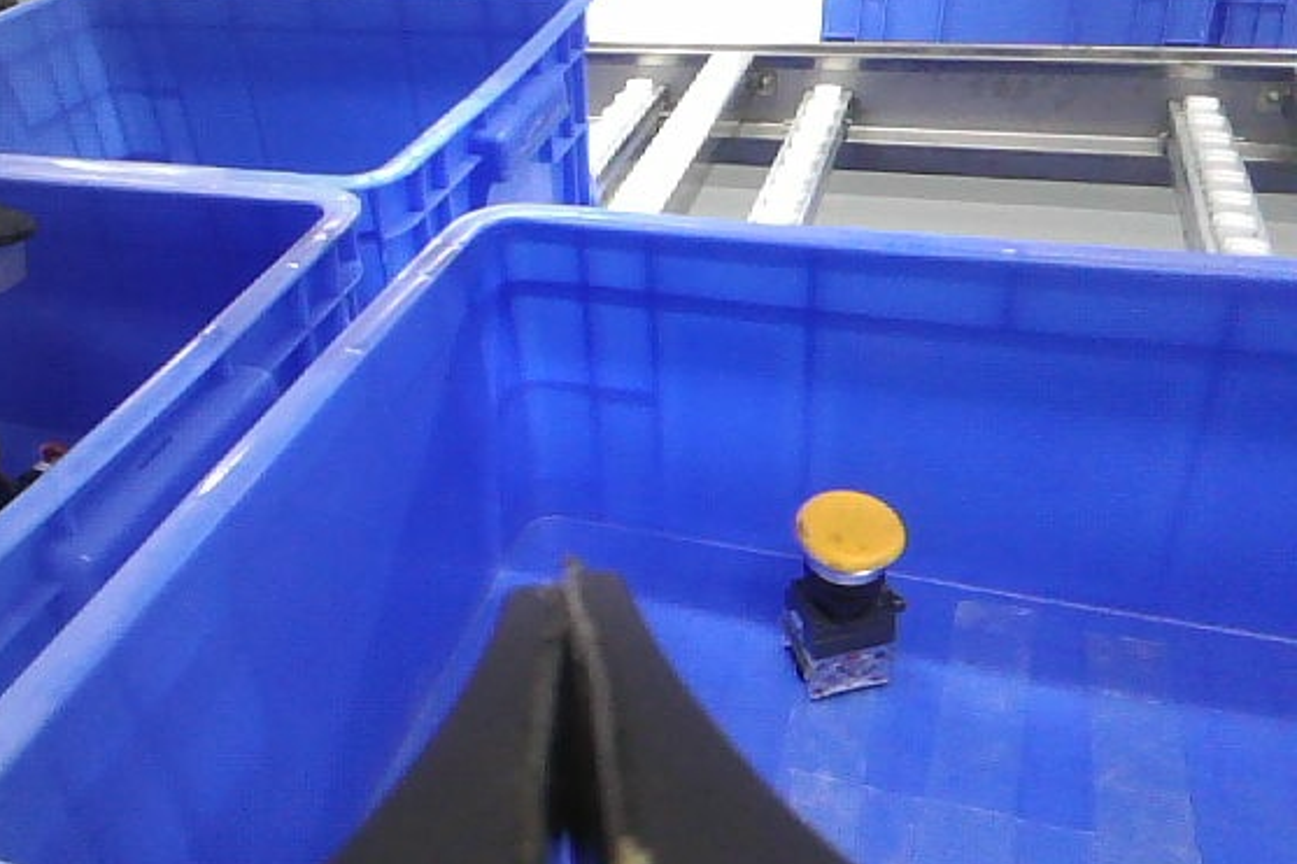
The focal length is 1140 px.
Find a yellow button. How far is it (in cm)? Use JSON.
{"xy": [848, 529], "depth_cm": 40.0}
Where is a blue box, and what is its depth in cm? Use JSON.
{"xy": [234, 82], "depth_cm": 83.6}
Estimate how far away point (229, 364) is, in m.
0.40
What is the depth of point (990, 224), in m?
0.91
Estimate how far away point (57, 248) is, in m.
0.54
